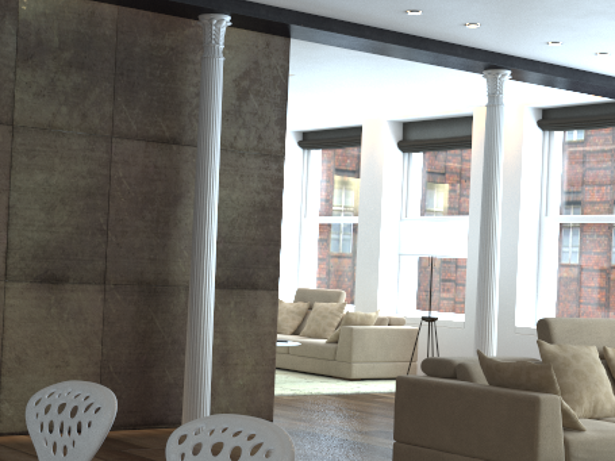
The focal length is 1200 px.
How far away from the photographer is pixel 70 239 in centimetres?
786

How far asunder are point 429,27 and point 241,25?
1.44m

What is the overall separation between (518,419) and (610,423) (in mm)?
885

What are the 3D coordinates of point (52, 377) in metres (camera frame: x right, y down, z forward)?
(-1.68, 0.97, 7.77)

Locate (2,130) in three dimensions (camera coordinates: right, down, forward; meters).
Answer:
(-1.95, -0.64, 7.53)

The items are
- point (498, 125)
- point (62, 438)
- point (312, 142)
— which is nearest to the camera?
point (62, 438)

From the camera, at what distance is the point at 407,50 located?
31.0 feet

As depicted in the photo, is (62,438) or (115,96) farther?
(115,96)

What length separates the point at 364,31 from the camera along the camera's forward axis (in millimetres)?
9019

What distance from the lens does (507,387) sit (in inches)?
255

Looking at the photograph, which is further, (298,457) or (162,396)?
(162,396)

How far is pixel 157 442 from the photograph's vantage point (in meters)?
7.68

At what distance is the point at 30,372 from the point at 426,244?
5.60m

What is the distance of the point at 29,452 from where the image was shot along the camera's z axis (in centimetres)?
699

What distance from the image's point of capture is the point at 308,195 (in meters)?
16.1

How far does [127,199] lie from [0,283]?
1.11 metres

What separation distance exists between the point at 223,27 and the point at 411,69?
9.87ft

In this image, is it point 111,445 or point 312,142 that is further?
point 312,142

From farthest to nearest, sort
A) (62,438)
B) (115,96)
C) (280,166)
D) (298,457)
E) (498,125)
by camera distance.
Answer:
(498,125) > (280,166) > (115,96) > (298,457) > (62,438)

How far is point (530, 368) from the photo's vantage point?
20.8ft

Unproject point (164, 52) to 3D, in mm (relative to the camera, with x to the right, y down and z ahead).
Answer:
(-1003, -1249, 8348)

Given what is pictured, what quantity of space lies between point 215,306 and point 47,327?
4.54ft

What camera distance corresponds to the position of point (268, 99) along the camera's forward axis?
897cm
